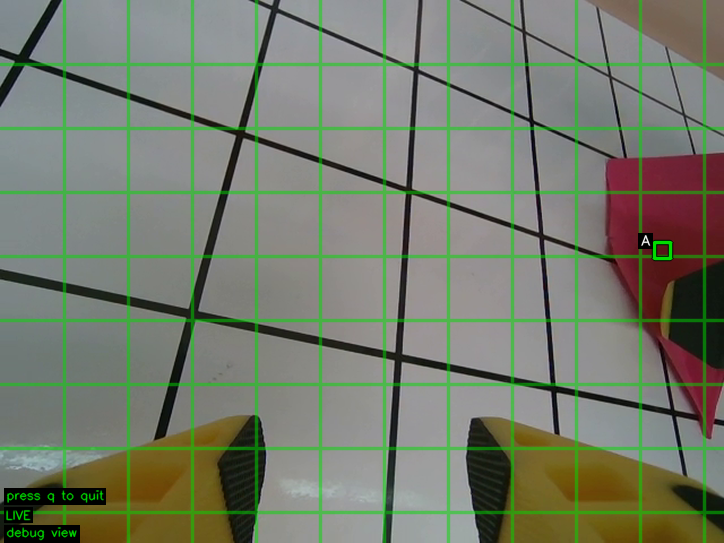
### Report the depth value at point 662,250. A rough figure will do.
33 centimetres

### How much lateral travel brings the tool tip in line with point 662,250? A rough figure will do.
23 centimetres to the right

